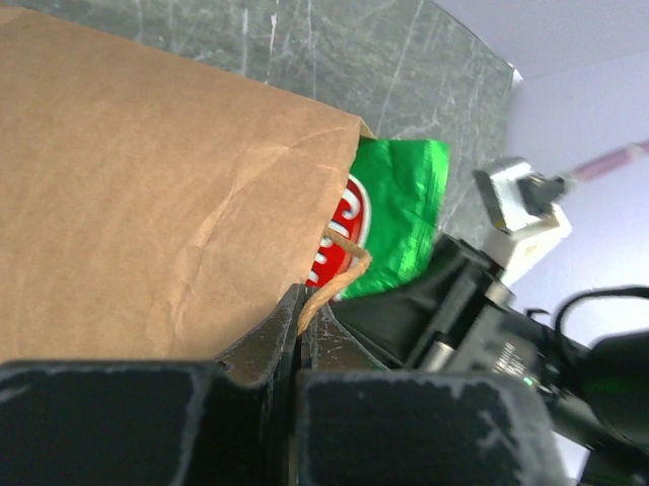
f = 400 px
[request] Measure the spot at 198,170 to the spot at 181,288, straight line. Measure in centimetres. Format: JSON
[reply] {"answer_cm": 6.5}
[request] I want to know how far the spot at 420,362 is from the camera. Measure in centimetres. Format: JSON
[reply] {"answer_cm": 21.9}
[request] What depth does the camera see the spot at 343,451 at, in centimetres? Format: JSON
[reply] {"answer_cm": 3.1}
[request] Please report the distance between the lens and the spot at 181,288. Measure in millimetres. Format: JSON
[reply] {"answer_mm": 204}
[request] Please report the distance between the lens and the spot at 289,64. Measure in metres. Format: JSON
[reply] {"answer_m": 0.531}
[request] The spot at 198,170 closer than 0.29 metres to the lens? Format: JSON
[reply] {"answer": true}
